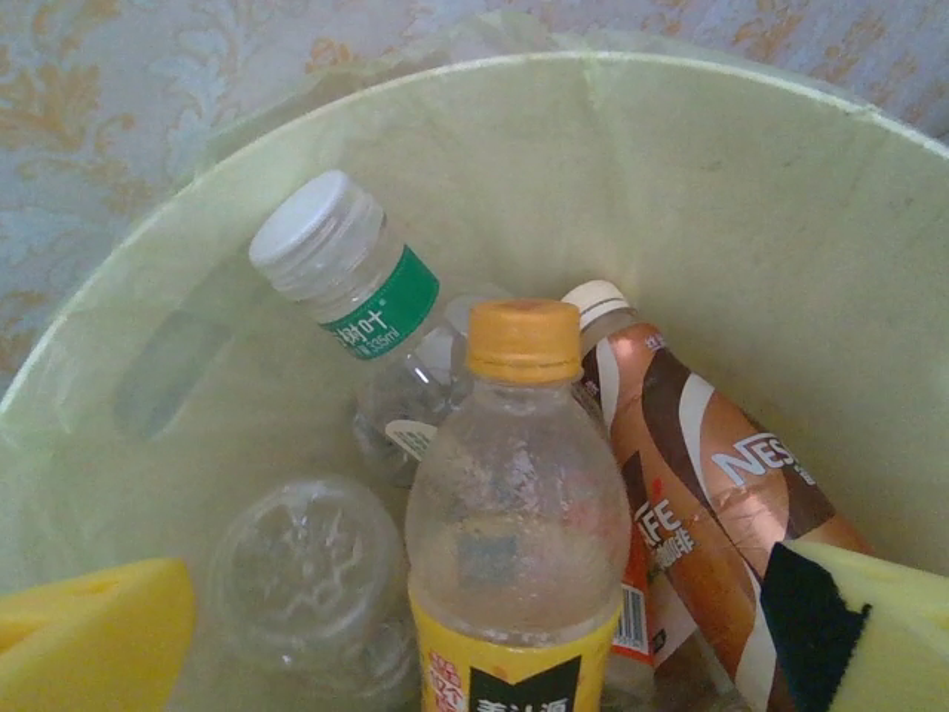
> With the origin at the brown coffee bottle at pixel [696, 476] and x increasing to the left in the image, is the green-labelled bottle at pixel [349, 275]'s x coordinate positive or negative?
Positive.
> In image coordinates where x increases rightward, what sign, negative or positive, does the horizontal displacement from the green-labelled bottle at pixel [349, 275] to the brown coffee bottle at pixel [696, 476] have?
Positive.
